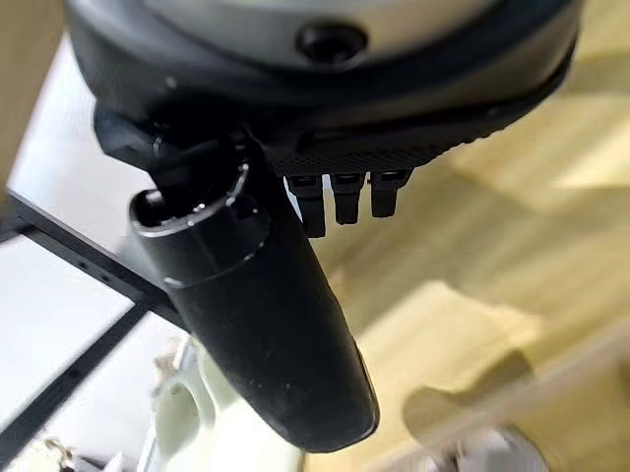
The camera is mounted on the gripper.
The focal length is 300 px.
How far is pixel (69, 55) from where the picture was taken? I need it in millimetres. Number only. -> 298
How much distance separates the camera from pixel (452, 45)? I need it in millimetres. Number only. -> 43
Which is nearer to us in this shot, pixel (304, 430) or pixel (554, 206)? -> pixel (304, 430)
Which one is farther, camera-wise: pixel (474, 136) or pixel (487, 331)? -> pixel (487, 331)
Report the depth value at pixel (520, 388). I need it in millimetres. Number only. -> 96
